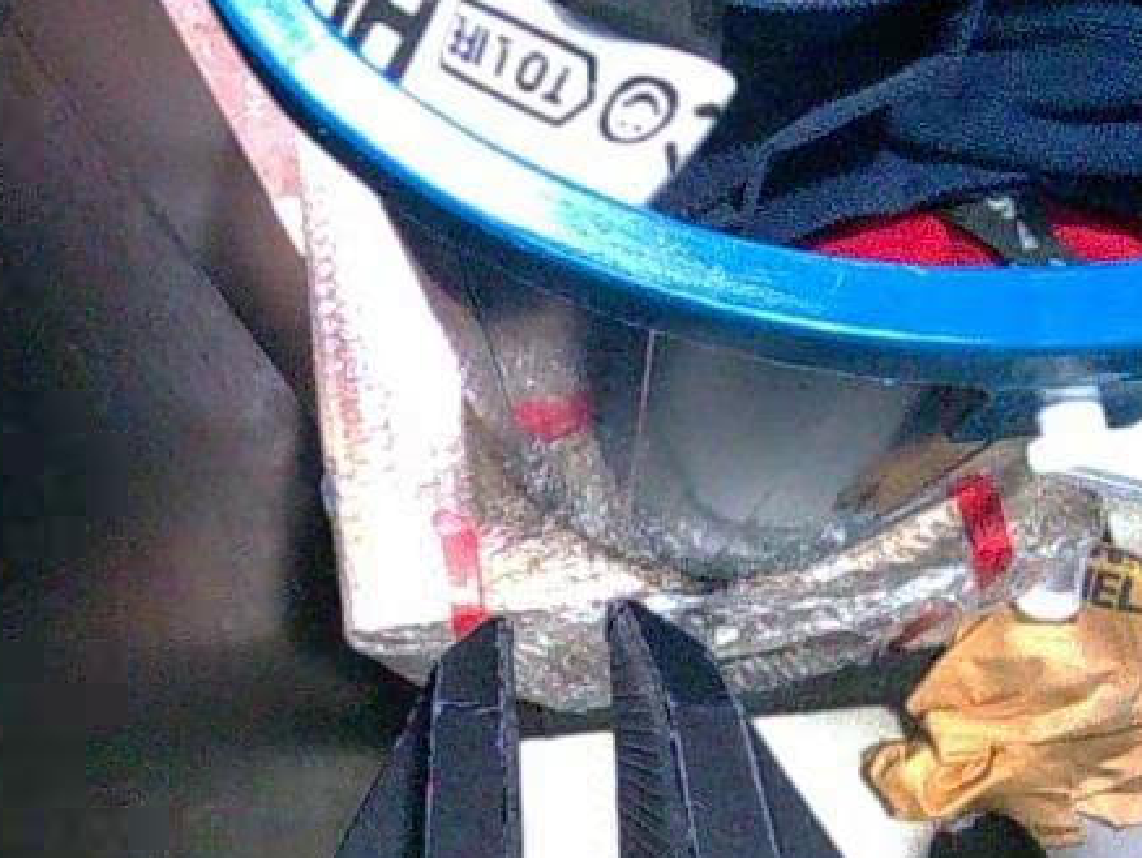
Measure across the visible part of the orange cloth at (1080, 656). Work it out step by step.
Real size ~ 16.2 cm
Edges: (1014, 814), (1123, 555)
Apparent size = sqrt((1123 - 1014)**2 + (814 - 555)**2) = 281 px
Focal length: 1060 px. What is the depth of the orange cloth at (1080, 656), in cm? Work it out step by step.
Depth = focal length * real size / apparent size = 1060 * 16.2 / 281 = 61.1 cm
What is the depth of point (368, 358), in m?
0.50
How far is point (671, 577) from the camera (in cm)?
45.8
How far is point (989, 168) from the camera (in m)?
0.21
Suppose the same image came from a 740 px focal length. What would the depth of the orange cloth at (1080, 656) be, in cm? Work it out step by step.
Depth = focal length * real size / apparent size = 740 * 16.2 / 281 = 42.7 cm
